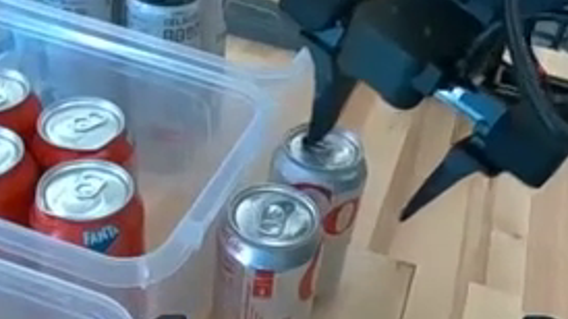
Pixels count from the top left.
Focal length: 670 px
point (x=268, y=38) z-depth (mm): 799
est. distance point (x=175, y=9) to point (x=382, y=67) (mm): 232
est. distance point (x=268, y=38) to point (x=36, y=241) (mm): 523
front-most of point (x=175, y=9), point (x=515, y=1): point (x=515, y=1)
